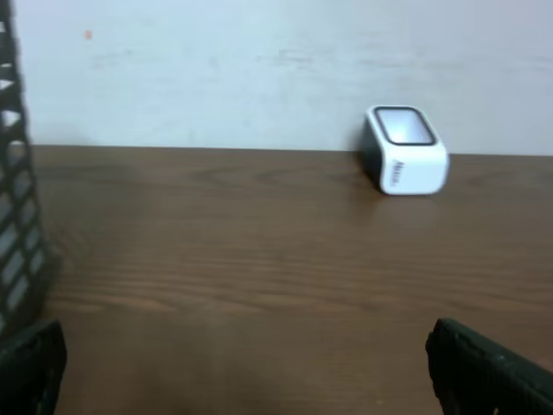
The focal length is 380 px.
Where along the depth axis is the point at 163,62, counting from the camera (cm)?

54.2 centimetres

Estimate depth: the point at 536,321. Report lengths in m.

0.344 metres

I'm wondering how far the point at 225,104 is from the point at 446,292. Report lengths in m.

0.404 metres

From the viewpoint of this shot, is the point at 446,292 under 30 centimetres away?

No

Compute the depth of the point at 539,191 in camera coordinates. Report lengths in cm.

56.4 centimetres

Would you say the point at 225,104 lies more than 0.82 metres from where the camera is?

No

